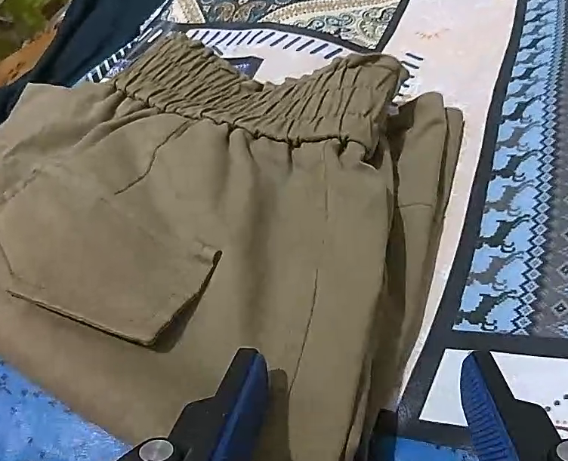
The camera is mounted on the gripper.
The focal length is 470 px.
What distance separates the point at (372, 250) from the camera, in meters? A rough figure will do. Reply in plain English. In this image, the depth of the point at (372, 250) is roughly 0.15m.
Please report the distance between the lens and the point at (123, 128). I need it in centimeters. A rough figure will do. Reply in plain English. The camera is separated from the point at (123, 128) by 21cm.
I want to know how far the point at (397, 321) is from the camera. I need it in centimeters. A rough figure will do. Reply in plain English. The z-distance from the camera to the point at (397, 321) is 15cm.
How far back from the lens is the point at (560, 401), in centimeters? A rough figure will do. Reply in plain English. The z-distance from the camera to the point at (560, 401) is 11cm.
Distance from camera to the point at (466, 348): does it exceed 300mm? no
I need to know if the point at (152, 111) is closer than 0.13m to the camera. no
